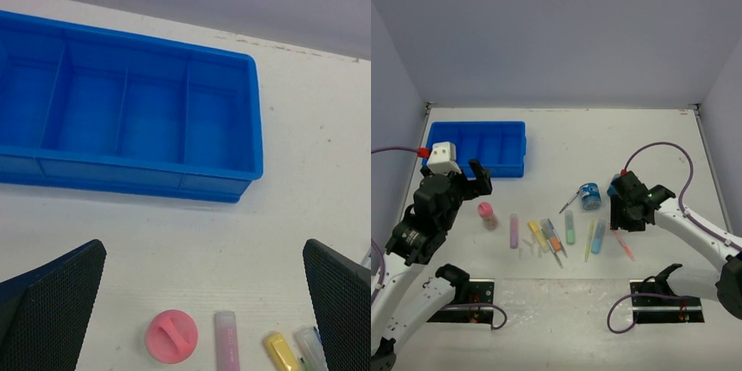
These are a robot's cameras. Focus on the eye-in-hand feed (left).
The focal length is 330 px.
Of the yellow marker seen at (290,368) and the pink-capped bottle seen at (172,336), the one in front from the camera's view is the pink-capped bottle.
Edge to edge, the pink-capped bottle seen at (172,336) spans 4.3cm.
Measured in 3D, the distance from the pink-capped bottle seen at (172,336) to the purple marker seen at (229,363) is 14.4cm.
